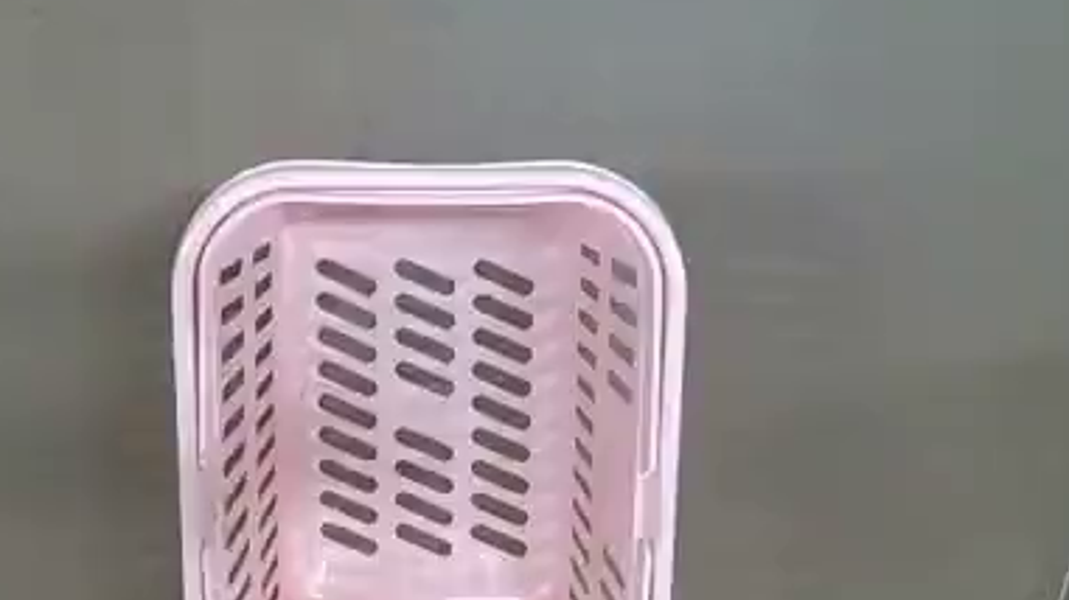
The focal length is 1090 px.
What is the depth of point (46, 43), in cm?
55.5
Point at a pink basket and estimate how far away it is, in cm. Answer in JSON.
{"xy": [430, 357], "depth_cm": 57.9}
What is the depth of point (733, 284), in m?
0.570
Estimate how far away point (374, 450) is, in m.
0.589
